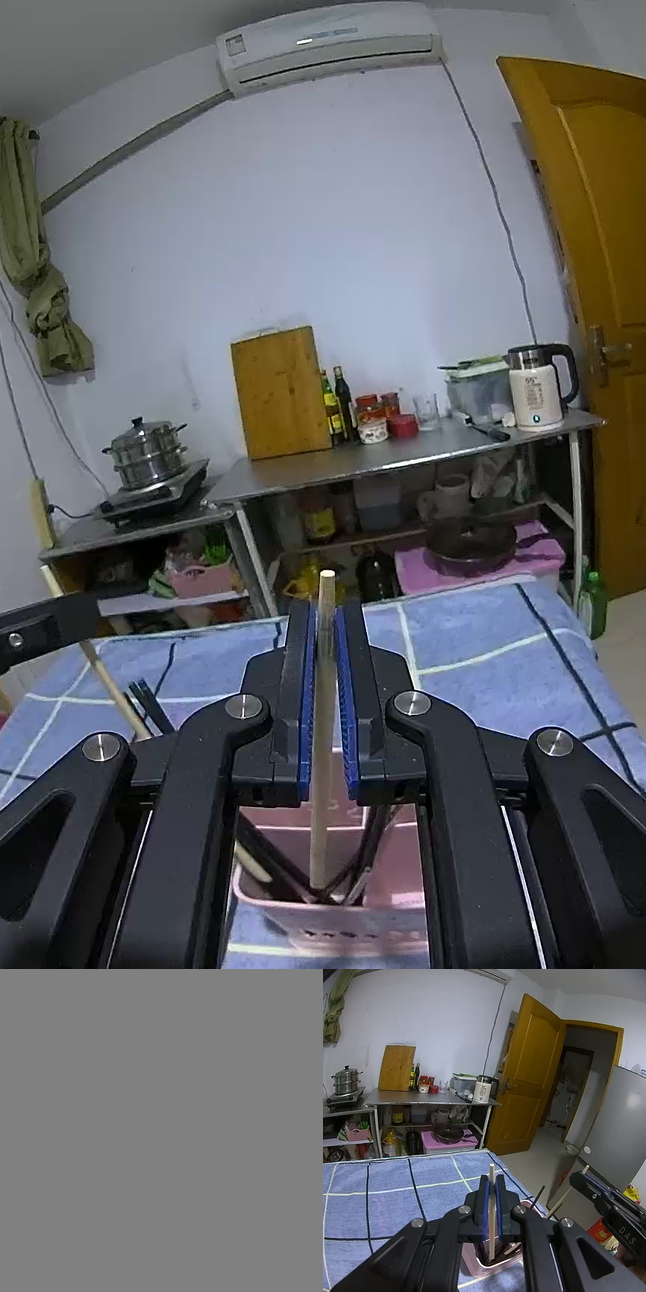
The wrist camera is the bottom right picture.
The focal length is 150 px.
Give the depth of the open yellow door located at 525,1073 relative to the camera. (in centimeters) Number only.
152.8
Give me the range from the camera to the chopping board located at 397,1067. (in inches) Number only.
46.2
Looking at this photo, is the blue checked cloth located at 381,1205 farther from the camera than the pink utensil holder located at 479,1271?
yes
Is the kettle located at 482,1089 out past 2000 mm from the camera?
no
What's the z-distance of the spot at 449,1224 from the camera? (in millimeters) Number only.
63
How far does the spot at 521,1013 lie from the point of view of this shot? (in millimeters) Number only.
1140
